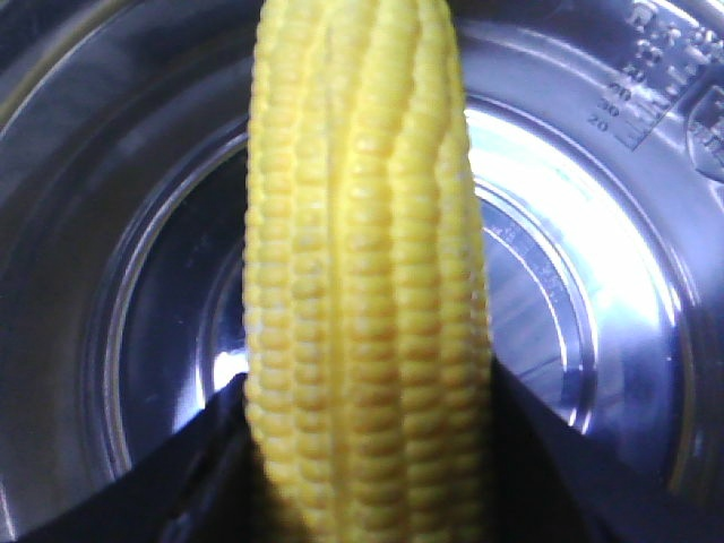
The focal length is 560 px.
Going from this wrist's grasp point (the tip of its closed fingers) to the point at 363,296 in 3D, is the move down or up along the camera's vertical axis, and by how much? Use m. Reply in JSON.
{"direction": "up", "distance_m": 0.026}

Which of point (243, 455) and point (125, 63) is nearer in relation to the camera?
point (243, 455)

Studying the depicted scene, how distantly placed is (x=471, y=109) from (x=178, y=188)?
99 mm

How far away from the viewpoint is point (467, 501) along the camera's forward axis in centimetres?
8.5

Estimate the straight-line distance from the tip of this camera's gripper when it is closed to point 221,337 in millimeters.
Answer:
84

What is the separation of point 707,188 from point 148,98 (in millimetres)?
155

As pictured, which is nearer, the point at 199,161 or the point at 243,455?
the point at 243,455

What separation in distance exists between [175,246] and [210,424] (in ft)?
0.326

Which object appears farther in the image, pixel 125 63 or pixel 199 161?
pixel 199 161

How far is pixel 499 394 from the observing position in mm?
97

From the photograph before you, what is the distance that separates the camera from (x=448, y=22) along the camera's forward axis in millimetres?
106

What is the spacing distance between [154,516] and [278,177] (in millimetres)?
53

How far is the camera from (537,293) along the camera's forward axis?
186 millimetres

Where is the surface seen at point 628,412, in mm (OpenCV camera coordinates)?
(81, 46, 170)

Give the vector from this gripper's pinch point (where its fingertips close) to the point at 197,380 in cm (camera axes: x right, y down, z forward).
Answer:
(-5.5, 0.8, 6.5)

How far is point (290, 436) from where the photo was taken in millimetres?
87

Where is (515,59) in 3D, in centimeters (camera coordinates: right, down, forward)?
(4.8, -6.1, 17.3)

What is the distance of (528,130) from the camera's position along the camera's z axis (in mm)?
186

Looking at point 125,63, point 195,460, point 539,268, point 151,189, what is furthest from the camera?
point 539,268

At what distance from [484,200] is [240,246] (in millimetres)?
85

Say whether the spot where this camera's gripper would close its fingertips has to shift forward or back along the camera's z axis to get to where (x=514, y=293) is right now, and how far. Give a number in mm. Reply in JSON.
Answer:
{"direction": "forward", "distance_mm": 71}

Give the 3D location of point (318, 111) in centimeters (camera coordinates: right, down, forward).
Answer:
(-0.7, -2.4, 9.3)

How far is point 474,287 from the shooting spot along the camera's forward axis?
98 millimetres

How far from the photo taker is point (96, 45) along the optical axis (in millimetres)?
136

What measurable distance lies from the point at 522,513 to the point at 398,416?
23 millimetres

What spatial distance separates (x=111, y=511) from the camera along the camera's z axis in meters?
0.065

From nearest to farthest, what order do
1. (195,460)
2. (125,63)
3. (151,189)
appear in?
(195,460)
(125,63)
(151,189)
